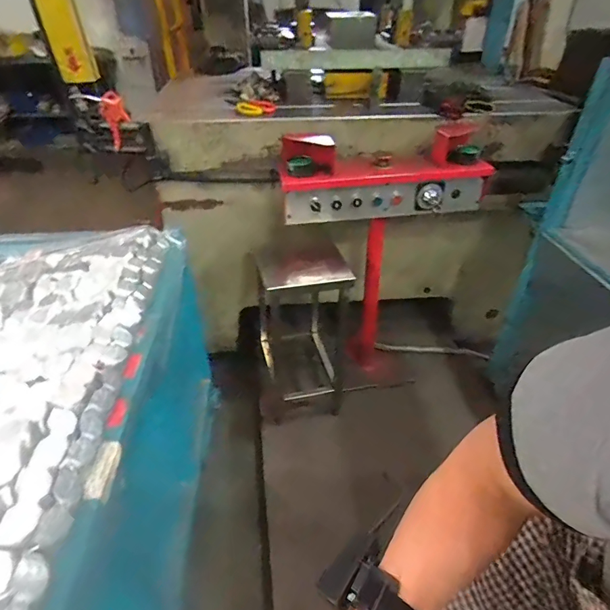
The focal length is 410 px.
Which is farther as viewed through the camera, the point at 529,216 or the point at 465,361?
the point at 465,361

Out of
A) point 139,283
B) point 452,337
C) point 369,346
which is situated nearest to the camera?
point 139,283

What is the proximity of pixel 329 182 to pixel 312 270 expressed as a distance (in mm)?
232

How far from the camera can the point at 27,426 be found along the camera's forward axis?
57.9cm

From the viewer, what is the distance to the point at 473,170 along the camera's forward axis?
3.714 ft

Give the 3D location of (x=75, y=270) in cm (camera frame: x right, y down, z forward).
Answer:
(-53.4, -7.9, 96.3)

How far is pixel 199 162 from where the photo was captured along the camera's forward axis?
119.4 centimetres

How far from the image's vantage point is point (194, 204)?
128.5 centimetres

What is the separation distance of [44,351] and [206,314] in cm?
77.2

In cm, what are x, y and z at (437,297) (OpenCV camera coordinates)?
(54.0, -2.9, 168.4)

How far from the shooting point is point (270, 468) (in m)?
1.338

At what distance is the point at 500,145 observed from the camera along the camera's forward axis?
1333 millimetres

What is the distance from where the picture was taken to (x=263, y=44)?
49.80 inches

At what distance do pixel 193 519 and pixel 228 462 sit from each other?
24.5 centimetres

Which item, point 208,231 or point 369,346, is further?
point 369,346

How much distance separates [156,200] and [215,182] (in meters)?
0.192

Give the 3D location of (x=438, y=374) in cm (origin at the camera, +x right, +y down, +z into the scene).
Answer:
(48.1, 25.0, 149.3)

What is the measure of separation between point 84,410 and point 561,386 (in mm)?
634

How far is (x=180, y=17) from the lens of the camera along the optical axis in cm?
190.0

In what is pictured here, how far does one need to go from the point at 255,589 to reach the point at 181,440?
437mm

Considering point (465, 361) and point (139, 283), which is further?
point (465, 361)

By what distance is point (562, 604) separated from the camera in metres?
0.452

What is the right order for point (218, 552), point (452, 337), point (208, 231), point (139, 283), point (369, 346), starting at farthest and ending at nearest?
point (452, 337) > point (369, 346) > point (208, 231) > point (218, 552) > point (139, 283)
